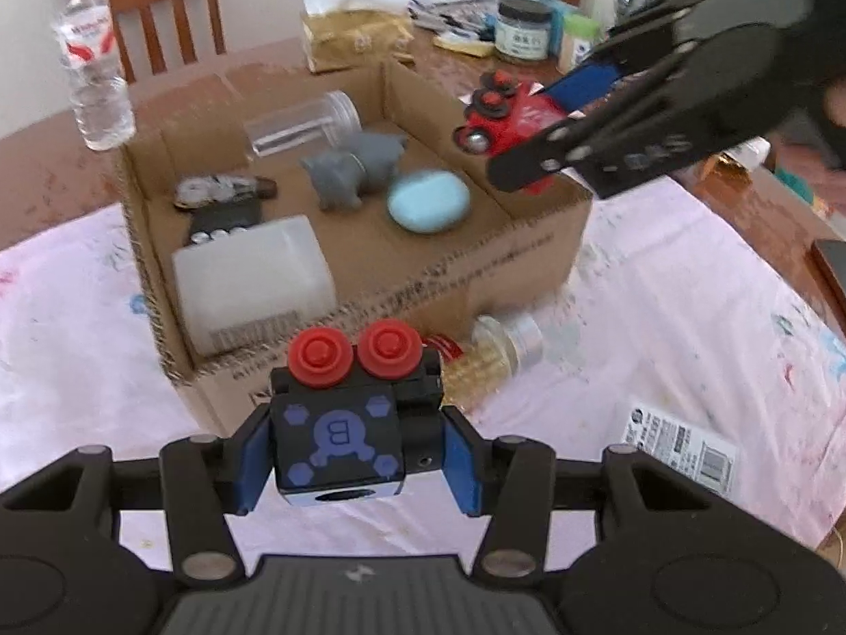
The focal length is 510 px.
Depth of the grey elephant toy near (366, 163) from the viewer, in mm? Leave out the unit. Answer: 351
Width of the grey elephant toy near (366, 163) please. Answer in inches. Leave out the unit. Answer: 1.6
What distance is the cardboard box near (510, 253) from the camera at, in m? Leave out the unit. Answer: 0.261
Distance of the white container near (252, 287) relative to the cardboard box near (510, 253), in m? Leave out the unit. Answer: 0.137
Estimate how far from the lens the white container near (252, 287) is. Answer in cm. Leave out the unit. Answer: 26.5
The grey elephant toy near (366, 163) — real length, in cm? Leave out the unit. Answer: 7.0
